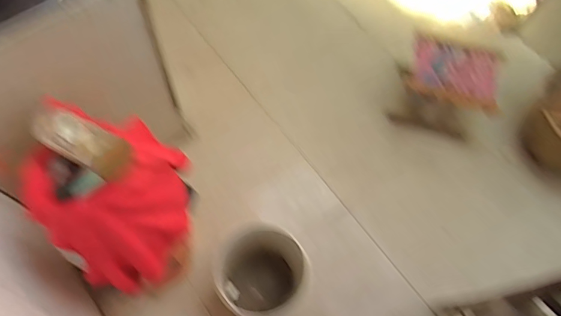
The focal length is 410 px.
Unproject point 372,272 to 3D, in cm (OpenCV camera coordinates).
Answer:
(32.5, 40.6, 146.8)

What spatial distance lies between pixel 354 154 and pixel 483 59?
1.969 feet

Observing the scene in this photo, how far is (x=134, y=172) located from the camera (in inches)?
32.42

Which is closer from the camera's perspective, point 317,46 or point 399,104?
point 399,104

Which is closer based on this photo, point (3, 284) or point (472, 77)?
point (3, 284)

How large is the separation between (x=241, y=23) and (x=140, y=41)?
1066 mm

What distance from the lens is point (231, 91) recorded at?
167.1 cm

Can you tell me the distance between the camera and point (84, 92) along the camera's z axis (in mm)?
1008

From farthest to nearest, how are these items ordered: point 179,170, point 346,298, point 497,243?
1. point 497,243
2. point 346,298
3. point 179,170

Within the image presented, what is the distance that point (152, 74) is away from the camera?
1169 mm

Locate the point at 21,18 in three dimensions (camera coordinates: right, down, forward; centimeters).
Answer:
(-54.8, -29.5, 84.4)

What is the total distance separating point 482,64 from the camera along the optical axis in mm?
1648

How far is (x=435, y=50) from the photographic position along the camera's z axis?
1676mm

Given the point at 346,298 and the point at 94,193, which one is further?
the point at 346,298

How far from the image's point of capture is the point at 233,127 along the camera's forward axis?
5.331ft

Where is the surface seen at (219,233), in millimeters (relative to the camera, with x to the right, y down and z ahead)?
(-221, 276, 1468)

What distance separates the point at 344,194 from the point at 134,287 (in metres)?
0.86

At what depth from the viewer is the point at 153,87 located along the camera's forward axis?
1199mm

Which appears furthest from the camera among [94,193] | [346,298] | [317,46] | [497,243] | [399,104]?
[317,46]

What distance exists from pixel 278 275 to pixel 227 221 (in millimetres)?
268

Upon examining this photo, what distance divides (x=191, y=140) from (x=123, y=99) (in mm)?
482

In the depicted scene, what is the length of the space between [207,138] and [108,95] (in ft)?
1.81

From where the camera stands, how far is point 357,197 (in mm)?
1566
